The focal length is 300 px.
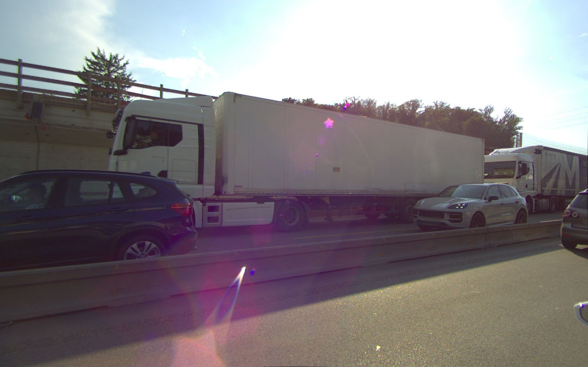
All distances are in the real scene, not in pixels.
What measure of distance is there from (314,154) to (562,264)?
6722 millimetres

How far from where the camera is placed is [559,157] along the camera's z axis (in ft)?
66.6

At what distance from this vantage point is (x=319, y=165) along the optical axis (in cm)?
1023

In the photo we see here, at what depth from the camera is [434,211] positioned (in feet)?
32.2

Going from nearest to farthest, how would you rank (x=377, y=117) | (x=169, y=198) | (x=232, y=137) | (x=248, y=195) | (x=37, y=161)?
(x=169, y=198), (x=232, y=137), (x=248, y=195), (x=377, y=117), (x=37, y=161)

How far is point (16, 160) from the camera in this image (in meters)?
12.1

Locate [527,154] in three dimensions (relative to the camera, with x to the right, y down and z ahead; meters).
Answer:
(13.80, -1.79, 18.01)

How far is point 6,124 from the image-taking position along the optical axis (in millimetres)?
11278

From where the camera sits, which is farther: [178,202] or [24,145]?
[24,145]

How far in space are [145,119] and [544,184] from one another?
22462 millimetres

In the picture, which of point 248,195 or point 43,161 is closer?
point 248,195

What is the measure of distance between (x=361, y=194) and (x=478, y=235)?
15.4 ft

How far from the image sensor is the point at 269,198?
390 inches

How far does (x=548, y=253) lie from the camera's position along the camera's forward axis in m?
6.90

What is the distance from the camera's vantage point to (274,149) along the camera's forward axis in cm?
933

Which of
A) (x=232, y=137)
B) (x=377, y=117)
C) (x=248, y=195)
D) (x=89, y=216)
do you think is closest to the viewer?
(x=89, y=216)

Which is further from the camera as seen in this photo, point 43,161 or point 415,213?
point 43,161

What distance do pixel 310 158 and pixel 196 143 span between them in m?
3.69

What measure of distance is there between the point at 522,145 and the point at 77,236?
72.3ft

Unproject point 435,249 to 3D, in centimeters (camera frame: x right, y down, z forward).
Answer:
(308, 136, 670)

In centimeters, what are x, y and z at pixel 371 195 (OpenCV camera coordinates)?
(308, 39, 1230)

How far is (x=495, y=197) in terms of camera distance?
10143 millimetres

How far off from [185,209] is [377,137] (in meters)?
8.62
